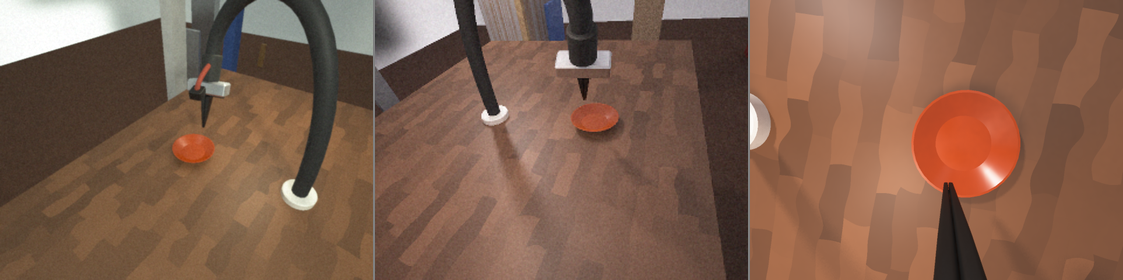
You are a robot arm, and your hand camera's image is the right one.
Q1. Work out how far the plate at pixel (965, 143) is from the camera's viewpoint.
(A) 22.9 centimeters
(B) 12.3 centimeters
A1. (A) 22.9 centimeters

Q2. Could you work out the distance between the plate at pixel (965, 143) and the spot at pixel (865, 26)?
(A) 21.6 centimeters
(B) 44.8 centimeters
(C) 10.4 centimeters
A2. (A) 21.6 centimeters

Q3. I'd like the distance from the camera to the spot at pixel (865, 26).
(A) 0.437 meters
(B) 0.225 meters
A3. (B) 0.225 meters

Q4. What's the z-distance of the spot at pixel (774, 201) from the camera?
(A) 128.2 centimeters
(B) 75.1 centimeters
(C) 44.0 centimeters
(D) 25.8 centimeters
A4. (D) 25.8 centimeters

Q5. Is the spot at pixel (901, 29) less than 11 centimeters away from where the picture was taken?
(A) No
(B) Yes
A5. (A) No

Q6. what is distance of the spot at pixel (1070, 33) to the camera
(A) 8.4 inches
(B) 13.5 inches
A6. (A) 8.4 inches

